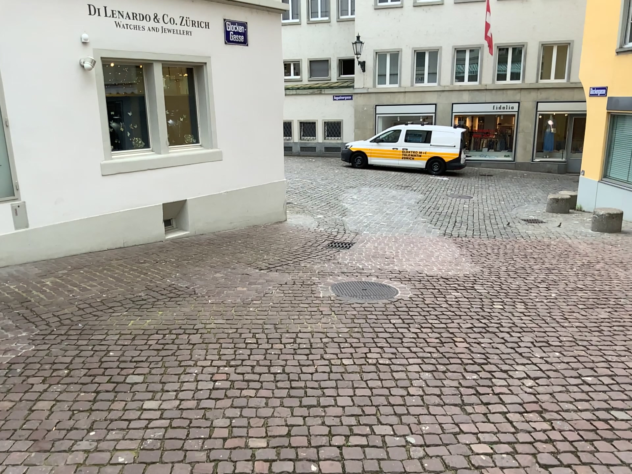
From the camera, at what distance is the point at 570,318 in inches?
182

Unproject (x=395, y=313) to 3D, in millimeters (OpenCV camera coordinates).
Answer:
(764, 691, 4758)

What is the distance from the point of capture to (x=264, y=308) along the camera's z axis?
15.9ft

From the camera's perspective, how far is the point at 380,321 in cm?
456

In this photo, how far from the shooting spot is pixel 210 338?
13.4 feet

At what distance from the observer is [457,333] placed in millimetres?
4285

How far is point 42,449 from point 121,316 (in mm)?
2056

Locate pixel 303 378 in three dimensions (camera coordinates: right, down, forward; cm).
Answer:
(-5, 92, 344)

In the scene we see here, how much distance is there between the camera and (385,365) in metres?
3.64

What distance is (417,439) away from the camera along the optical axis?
2738 mm

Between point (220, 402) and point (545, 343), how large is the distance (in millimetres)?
2551

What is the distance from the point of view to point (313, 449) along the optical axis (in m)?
2.63

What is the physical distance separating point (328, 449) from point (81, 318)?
2781 millimetres

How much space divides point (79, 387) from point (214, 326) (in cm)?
132

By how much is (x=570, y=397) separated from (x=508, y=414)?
0.51m

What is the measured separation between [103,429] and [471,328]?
2940mm

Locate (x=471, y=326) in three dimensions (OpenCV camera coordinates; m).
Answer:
(1.36, 0.75, 4.45)

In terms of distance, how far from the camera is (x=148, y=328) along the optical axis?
4281 mm
